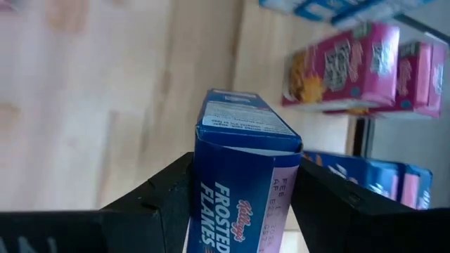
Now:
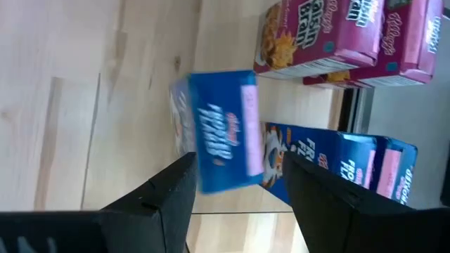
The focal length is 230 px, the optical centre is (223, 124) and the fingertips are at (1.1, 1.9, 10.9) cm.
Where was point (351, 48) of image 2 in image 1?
[375, 93]
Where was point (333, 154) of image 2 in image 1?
[363, 179]
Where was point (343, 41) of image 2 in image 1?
[368, 88]
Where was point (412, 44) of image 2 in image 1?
[422, 87]
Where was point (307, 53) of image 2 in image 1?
[336, 95]
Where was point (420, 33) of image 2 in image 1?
[428, 78]
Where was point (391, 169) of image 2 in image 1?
[412, 191]
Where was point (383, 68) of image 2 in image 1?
[399, 105]
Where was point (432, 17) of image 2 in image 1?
[436, 65]
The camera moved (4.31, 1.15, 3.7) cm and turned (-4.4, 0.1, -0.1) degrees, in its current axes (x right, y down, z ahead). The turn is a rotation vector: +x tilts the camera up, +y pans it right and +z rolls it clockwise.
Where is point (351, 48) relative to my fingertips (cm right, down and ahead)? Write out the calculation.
Match in image 1: (375, 93)
Lens distortion: small
Corrected for the turn = (375, 93) rotated by (4.4, -0.1, 0.1) degrees = (377, 75)
Shift in y = 75 - 48 = 27 px
Pixels from centre = 75 - 124 = -49 px
Depth = (focal length * move down - pixels from centre * move ahead) / shift = (230 * 1.15 - (-49) * 3.7) / 27 = (264.5 - (-181.3)) / 27 = 445.8 / 27 = 16.5 cm
Right of the camera ≈ 9.4 cm
Down from the camera ≈ -5.6 cm
Offset = (right, down, depth) - fingertips = (9.4, -5.6, 16.5) - (1.1, 1.9, 10.9) = (8.3, -7.5, 5.6) cm
If I closed now, would that point be between the fingertips? no
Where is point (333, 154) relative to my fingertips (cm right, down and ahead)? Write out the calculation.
Match in image 1: (363, 179)
Lens distortion: small
Corrected for the turn = (363, 179) rotated by (4.4, -0.1, 0.1) degrees = (360, 161)
Shift in x = 360 - 333 = 27 px
Pixels from centre = 360 - 223 = 137 px
Depth = (focal length * move right - pixels from centre * move ahead) / shift = (230 * 4.31 - 137 * 3.7) / 27 = (991.3 - 506.9) / 27 = 484.4 / 27 = 17.9 cm
Right of the camera = (x - centre x) * depth / focal length = (333 - 223) * 17.9 / 230 = 8.6 cm
Down from the camera = (y - centre y) * depth / focal length = (154 - 124) * 17.9 / 230 = 2.3 cm
Offset = (right, down, depth) - fingertips = (8.6, 2.3, 17.9) - (1.1, 1.9, 10.9) = (7.5, 0.4, 7.0) cm
If I closed now, would that point be between the fingertips? no
